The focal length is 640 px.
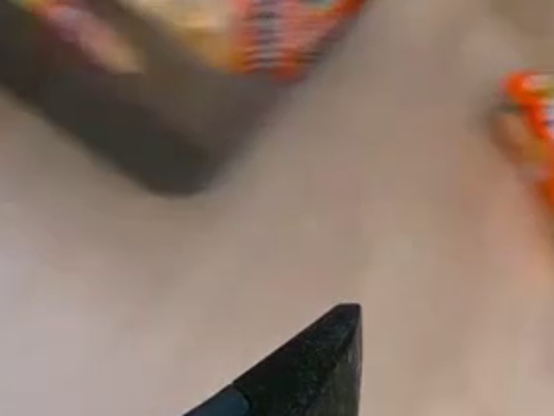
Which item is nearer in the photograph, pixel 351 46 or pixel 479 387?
pixel 479 387

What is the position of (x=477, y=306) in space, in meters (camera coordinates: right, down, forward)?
(0.093, 0.046, 0.286)

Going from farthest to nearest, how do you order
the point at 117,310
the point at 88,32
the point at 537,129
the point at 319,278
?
the point at 537,129 > the point at 319,278 > the point at 117,310 > the point at 88,32

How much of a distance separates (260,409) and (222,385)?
162 millimetres

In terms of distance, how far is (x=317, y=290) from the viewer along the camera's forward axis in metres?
0.26

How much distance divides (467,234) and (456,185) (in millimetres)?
28

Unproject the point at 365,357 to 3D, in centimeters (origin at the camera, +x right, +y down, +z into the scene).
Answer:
(3.5, 5.9, 25.1)

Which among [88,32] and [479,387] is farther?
[479,387]

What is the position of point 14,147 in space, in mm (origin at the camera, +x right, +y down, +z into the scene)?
(-87, -20, 240)

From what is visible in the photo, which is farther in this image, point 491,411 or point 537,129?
point 537,129

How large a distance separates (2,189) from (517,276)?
224mm

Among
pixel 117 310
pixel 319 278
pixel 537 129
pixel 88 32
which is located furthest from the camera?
pixel 537 129

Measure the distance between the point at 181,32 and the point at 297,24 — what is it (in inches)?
1.41

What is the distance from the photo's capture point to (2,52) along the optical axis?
222 millimetres

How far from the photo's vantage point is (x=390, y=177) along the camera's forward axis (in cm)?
30.3

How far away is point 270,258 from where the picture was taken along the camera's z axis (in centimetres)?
25.6

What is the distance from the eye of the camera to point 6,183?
23.2 centimetres

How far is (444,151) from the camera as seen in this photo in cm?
32.7

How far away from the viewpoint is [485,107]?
35.8 centimetres

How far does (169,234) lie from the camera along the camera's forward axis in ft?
0.81

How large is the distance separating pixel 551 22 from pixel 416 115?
0.609 ft

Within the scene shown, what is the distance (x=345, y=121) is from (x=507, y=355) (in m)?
0.13

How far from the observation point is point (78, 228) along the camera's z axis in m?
0.23
